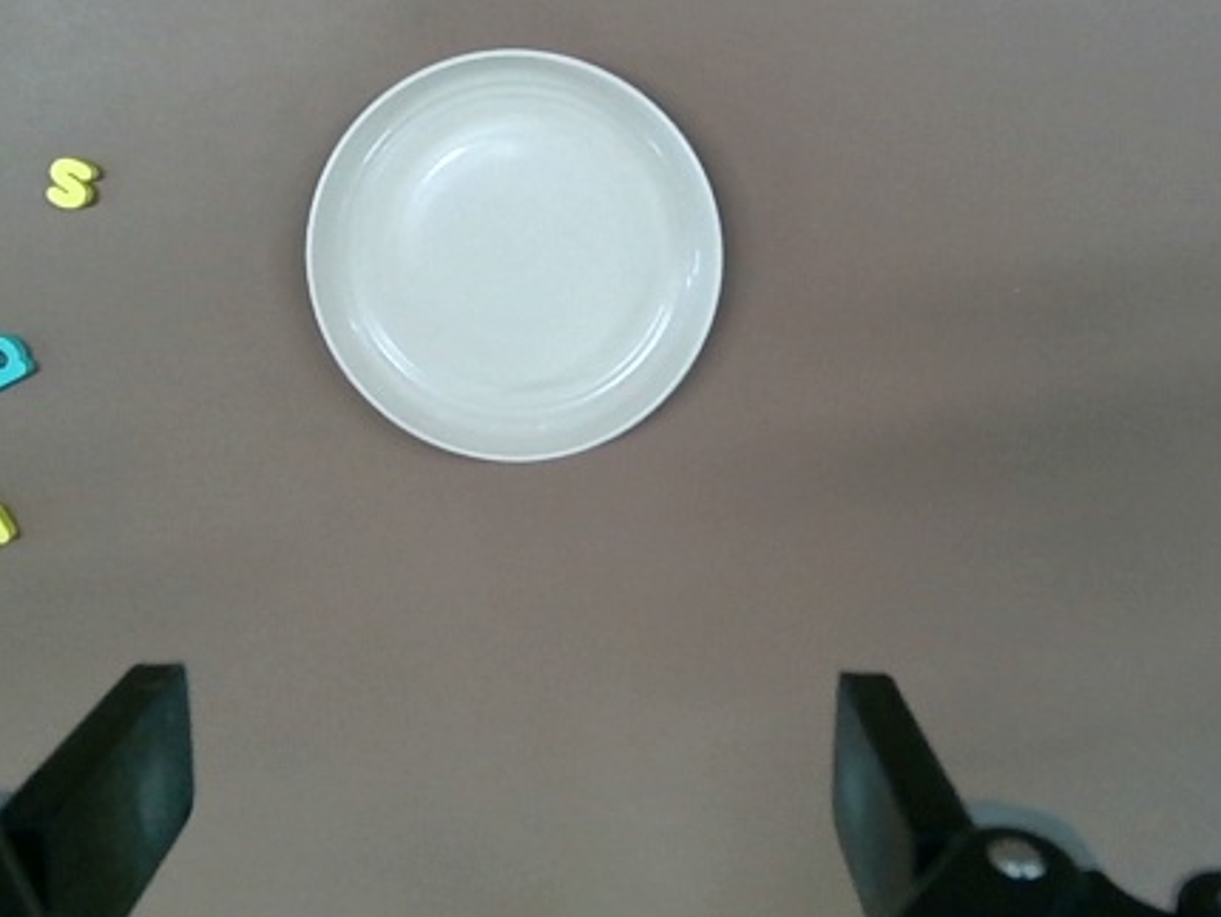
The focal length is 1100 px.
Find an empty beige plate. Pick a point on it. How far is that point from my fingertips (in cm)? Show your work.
Where the fingertips would meet: pixel (522, 696), depth ≈ 16.4 cm
Empty beige plate: pixel (518, 254), depth ≈ 54.4 cm
Forward = object depth − fingertip depth = 54.4 − 16.4 = 38.0 cm
Right of the fingertips ≈ -2.7 cm
Down from the fingertips ≈ -8.1 cm
Distance = √(forward² + right² + down²) = √(38.0² + (-2.7)² + (-8.1)²) = 38.9 cm
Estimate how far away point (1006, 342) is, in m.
0.556
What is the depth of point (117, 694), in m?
0.137
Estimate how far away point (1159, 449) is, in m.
0.566
